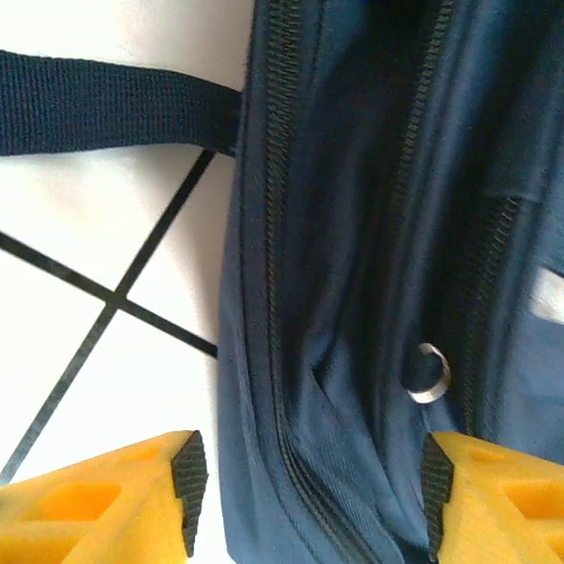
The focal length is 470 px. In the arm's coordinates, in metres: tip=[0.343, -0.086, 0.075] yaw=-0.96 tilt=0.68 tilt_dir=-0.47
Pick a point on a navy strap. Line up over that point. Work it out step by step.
Navy strap: pixel (0, 102)
Spot straight below the gripper: (188, 365)
Error right in the picture: about -0.045 m
Error up in the picture: about 0.074 m
Picture right, in the arm's axes = (cos(yaw), sin(yaw)) = (cos(-0.96), sin(-0.96)) = (0.574, -0.819)
Picture up, in the arm's axes = (-sin(yaw), cos(yaw)) = (0.819, 0.574)
Move = error right * picture right + error up * picture up = -0.045 * (0.574, -0.819) + 0.074 * (0.819, 0.574) = (0.035, 0.079) m
New position = tip + move = (0.343, -0.086) + (0.035, 0.079) = (0.378, -0.007) m
Distance to move = sqrt(0.035^2 + 0.079^2) = 0.086 m
Lined up already (within 0.02 m)? 0.086 >= 0.02, so no
